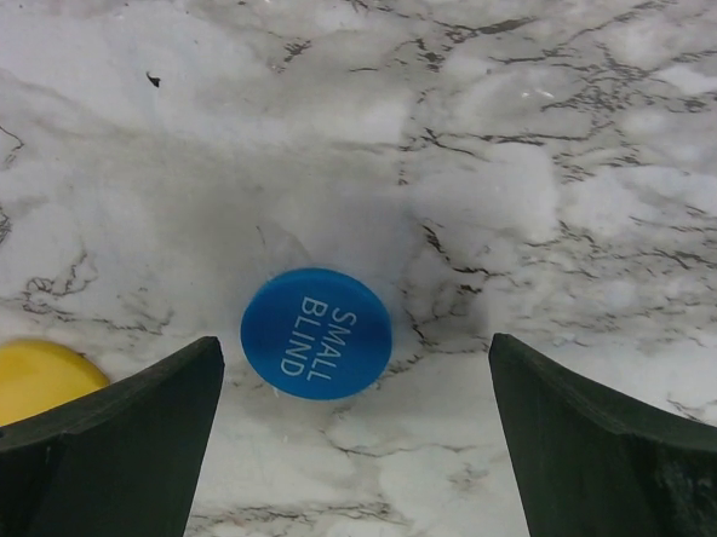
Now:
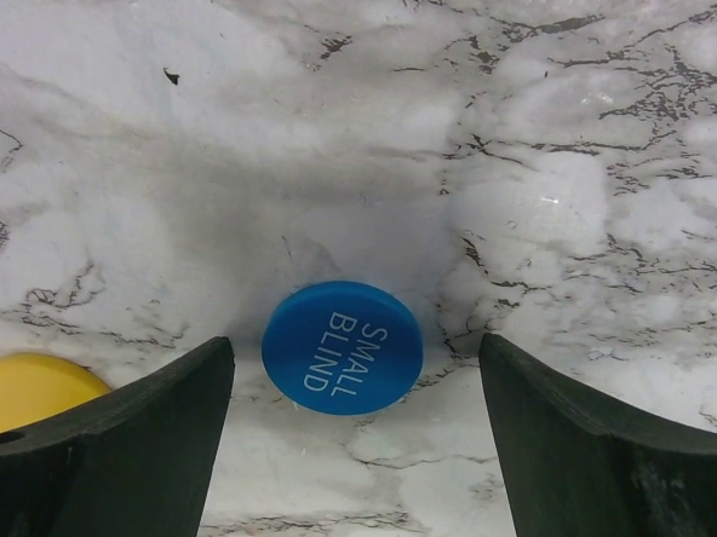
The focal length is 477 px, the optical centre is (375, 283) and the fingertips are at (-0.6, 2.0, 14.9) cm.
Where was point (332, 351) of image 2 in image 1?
[305, 335]
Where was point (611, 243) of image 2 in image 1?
[563, 230]
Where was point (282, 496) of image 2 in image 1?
[267, 485]
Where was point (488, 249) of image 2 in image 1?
[448, 236]
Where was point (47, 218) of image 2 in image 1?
[45, 211]
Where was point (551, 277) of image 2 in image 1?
[509, 263]
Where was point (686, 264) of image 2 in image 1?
[637, 249]
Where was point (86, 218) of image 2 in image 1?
[80, 210]
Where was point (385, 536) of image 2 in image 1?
[369, 528]
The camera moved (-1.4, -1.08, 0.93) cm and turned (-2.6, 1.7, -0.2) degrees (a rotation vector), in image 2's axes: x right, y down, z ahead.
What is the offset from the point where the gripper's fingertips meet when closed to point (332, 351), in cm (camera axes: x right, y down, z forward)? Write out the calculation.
In image 1: (305, 335)
Lens distortion: small
Without the rotation = (305, 335) rotated by (2.6, -1.7, 0.2) degrees = (291, 313)
Disparity in x = 291 − 332 = -41 px
Pixels from centre = 291 − 375 = -84 px
Depth = (focal length × move right − pixels from centre × move ahead) / disparity = (477 × (-1.4) − (-84) × 0.93) / (-41) = (-667.8 − (-78.12)) / (-41) = -589.68 / (-41) = 14.4 cm
Right of the camera = (x − centre x) × depth / focal length = (332 − 375) × 14.4 / 477 = -1.3 cm
Down from the camera = (y − centre y) × depth / focal length = (351 − 283) × 14.4 / 477 = 2.1 cm
Offset = (right, down, depth) − fingertips = (-1.3, 2.1, 14.4) − (-0.6, 2.0, 14.9) = (-0.7, 0.1, -0.5) cm
Between the fingers? yes
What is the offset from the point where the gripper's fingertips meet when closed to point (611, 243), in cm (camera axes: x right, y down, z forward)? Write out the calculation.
In image 1: (563, 230)
Lens distortion: small
Without the rotation = (563, 230) rotated by (2.6, -1.7, 0.2) degrees = (548, 209)
Disparity in x = 548 − 611 = -63 px
Pixels from centre = 548 − 375 = 173 px
Depth = (focal length × move right − pixels from centre × move ahead) / disparity = (477 × (-1.4) − 173 × 0.93) / (-63) = (-667.8 − 160.89) / (-63) = -828.69 / (-63) = 13.2 cm
Right of the camera = (x − centre x) × depth / focal length = (611 − 375) × 13.2 / 477 = 6.5 cm
Down from the camera = (y − centre y) × depth / focal length = (243 − 283) × 13.2 / 477 = -1.1 cm
Offset = (right, down, depth) − fingertips = (6.5, -1.1, 13.2) − (-0.6, 2.0, 14.9) = (7.1, -3.1, -1.7) cm
Between the fingers? no
